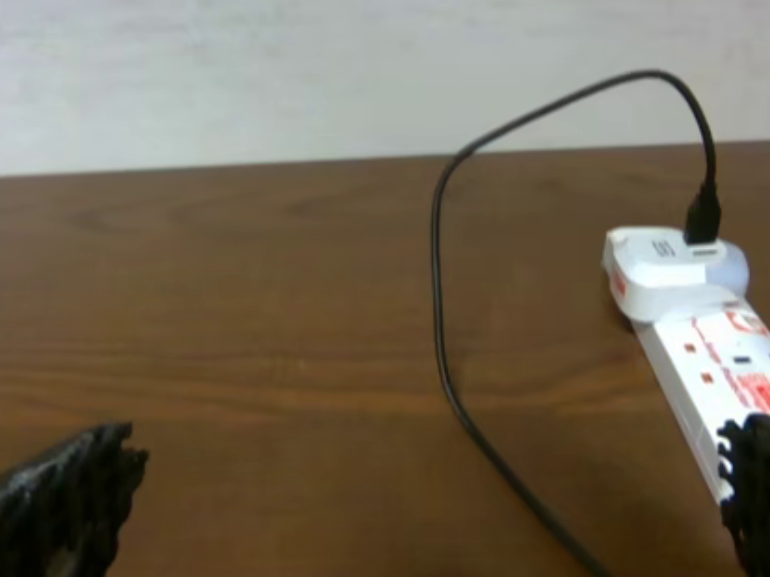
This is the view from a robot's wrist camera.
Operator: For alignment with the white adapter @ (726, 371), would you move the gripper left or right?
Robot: Right
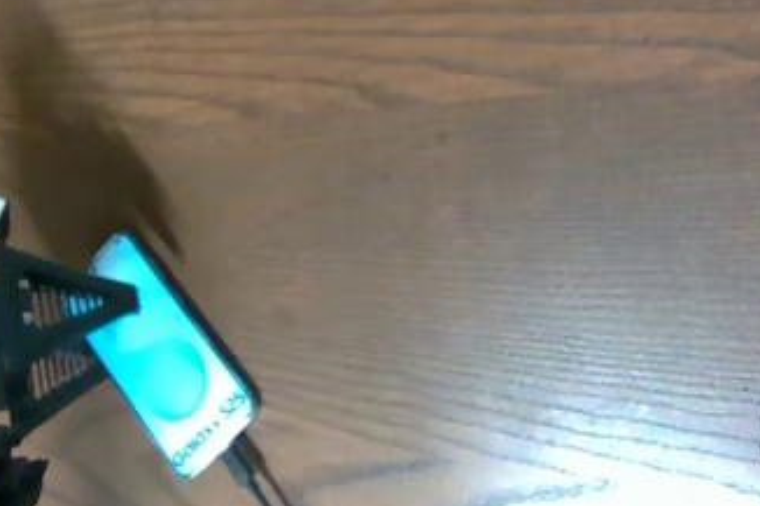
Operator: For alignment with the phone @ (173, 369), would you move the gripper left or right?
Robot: Left
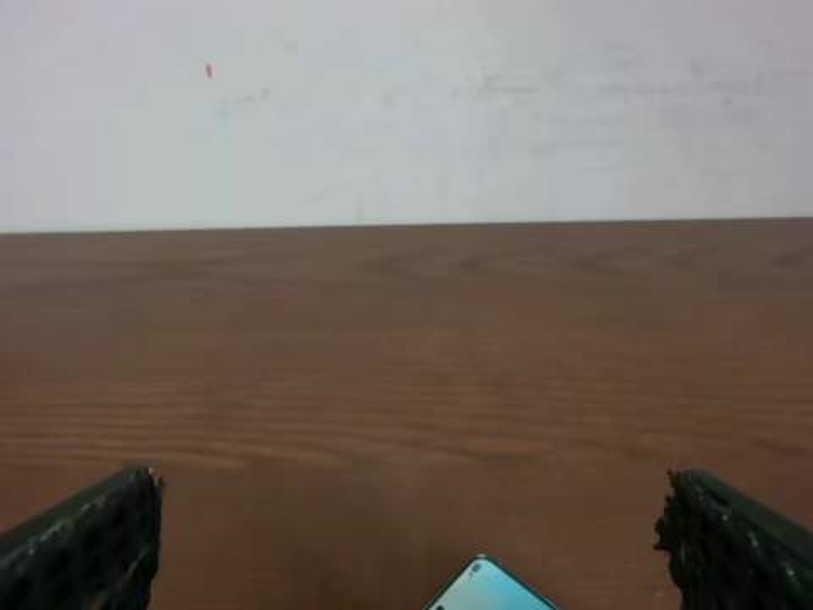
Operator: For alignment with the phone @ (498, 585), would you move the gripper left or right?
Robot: Right
